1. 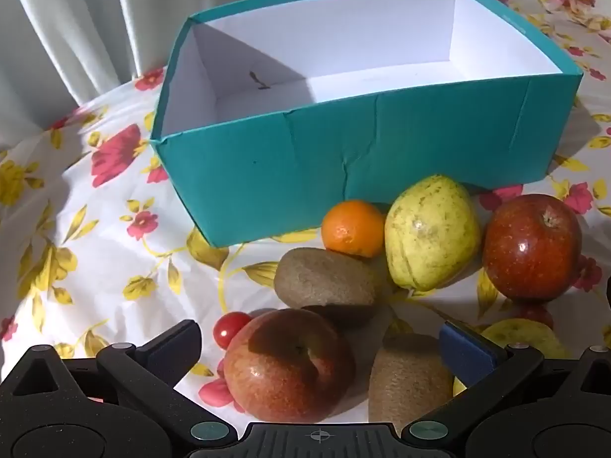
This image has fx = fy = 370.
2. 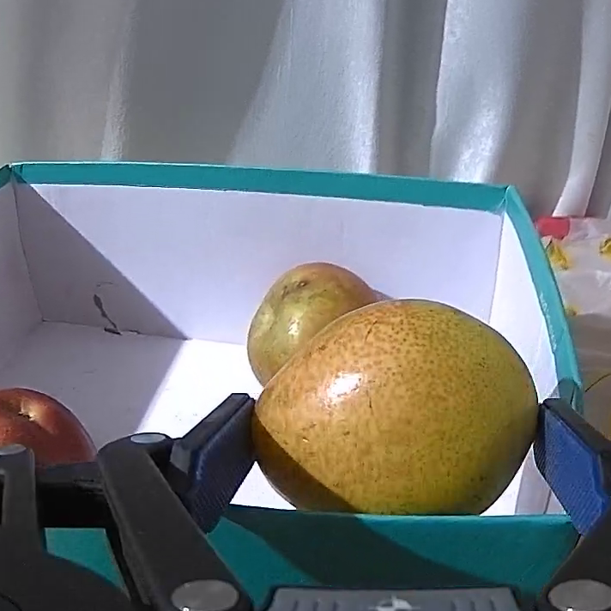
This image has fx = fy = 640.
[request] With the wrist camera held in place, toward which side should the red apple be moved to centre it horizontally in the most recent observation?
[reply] Right.
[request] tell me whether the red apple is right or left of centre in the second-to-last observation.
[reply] Right.
